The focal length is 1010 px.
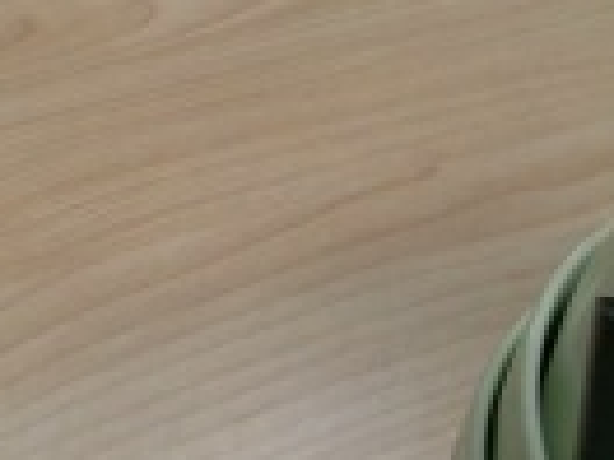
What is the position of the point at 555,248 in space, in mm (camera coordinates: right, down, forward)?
(71, 6, 307)

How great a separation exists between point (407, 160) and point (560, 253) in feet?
0.172

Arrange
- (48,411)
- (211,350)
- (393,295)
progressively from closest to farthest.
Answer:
1. (48,411)
2. (211,350)
3. (393,295)

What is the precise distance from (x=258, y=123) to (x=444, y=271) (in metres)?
0.071

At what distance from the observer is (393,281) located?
0.280 m

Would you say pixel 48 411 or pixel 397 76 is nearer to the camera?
pixel 48 411

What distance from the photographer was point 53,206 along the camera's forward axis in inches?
10.30

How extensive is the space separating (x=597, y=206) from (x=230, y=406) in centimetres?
14.8

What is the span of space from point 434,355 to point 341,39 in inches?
5.03

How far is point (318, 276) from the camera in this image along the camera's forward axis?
272 millimetres

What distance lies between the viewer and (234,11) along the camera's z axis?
342mm

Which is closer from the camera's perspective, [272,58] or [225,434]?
[225,434]

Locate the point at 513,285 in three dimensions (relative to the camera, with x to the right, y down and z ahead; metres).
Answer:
(0.057, 0.016, 0.292)

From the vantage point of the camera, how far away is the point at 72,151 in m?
0.277

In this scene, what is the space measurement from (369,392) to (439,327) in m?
0.033

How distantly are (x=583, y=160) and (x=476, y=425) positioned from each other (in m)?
0.180

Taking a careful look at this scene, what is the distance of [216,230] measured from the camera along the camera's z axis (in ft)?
0.895

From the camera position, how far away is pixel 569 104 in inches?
14.15

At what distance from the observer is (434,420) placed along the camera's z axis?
252 millimetres

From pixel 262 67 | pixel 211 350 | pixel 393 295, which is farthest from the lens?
pixel 262 67

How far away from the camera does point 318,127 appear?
0.314 metres

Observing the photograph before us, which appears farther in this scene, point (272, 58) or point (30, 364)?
point (272, 58)

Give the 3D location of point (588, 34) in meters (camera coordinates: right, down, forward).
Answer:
(0.101, -0.071, 0.393)
